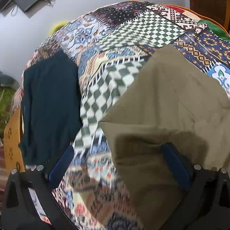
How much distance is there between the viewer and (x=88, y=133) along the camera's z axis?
153 mm

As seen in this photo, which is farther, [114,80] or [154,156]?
[114,80]

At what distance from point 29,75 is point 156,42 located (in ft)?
1.355

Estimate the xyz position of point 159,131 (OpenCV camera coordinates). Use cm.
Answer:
(4.4, 1.6, 10.1)

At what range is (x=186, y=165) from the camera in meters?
0.064

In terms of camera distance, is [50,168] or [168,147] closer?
[50,168]

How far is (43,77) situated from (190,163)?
1.252ft

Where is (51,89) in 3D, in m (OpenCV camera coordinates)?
(-0.170, -0.067, 0.248)

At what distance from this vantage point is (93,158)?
11.4 cm

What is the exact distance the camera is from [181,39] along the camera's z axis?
0.199 metres

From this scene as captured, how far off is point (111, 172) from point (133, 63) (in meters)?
0.158

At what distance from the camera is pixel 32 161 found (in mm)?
208

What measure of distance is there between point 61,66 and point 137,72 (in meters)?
0.244

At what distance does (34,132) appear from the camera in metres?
0.225

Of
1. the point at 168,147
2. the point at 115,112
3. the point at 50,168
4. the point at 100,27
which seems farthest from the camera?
the point at 100,27

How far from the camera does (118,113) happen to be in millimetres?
115

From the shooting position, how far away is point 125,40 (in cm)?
22.0
